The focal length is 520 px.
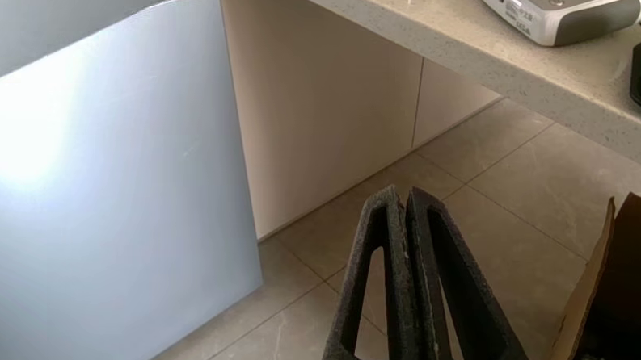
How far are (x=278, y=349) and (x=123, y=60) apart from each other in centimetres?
73.9

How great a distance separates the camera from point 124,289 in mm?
1038

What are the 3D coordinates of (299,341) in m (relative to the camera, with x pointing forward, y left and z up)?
(1.246, 0.051, -0.392)

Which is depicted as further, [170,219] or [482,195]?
[482,195]

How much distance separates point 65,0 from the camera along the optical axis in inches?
28.89

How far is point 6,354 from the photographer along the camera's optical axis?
3.054 ft

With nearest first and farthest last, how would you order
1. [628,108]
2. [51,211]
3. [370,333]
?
[628,108] → [51,211] → [370,333]

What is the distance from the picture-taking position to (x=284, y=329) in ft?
4.17

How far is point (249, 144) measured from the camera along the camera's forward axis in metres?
1.19

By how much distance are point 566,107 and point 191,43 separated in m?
0.60

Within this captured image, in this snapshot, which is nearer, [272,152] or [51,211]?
[51,211]

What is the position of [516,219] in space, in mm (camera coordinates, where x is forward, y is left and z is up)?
(1550, -598, -121)

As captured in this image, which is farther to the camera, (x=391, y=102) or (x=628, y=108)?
(x=391, y=102)

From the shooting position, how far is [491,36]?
0.60m

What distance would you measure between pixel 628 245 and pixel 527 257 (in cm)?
35.2

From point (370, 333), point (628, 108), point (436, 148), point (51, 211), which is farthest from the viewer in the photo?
point (436, 148)

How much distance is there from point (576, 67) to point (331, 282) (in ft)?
3.11

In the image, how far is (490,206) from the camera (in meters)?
1.59

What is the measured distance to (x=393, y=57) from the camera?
4.504ft

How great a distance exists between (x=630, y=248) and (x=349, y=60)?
2.538ft

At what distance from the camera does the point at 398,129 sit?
5.103 ft

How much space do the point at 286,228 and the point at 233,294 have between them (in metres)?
0.30

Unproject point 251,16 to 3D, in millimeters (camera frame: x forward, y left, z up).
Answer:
(1028, 128, 308)
